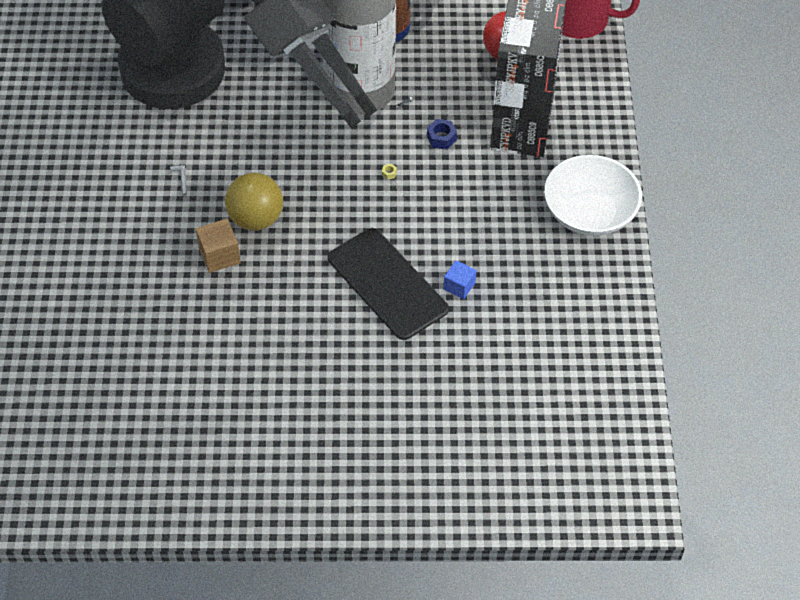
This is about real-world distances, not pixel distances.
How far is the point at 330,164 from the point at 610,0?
41.9 centimetres

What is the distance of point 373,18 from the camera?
73.80 inches

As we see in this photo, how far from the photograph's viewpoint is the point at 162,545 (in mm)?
1676

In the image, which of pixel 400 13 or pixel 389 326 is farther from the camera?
pixel 400 13

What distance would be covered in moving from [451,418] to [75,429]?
0.403 m

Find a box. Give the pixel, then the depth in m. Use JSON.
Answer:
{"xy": [526, 75], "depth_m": 1.858}

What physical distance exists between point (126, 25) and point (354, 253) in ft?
1.257

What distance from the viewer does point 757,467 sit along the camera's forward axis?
2505 millimetres

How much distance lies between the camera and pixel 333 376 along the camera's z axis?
5.883 feet

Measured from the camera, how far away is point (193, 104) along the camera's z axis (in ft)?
6.585

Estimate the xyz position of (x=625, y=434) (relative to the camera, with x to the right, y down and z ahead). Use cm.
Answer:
(24.2, 14.4, 175.5)

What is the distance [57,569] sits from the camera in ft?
7.867

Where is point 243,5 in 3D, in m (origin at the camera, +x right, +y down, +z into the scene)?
(-0.201, -0.379, 2.109)

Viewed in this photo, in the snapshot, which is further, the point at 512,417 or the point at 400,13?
the point at 400,13

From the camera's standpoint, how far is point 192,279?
6.118 ft

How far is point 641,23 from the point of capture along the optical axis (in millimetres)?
3029

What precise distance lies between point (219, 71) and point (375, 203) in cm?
26.7

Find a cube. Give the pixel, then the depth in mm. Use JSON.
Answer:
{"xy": [459, 279], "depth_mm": 1835}
